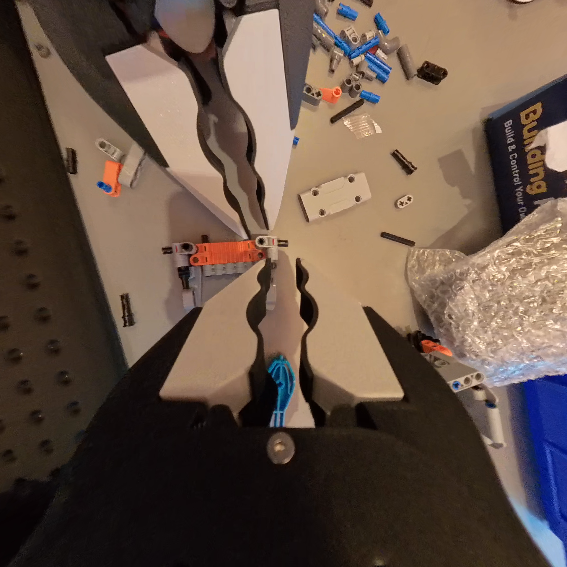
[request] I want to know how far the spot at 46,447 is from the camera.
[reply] 15.7 centimetres
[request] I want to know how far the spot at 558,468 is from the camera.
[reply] 20.9 centimetres
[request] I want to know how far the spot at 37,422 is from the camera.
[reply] 15.6 centimetres
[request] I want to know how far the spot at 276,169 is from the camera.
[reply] 12.9 centimetres
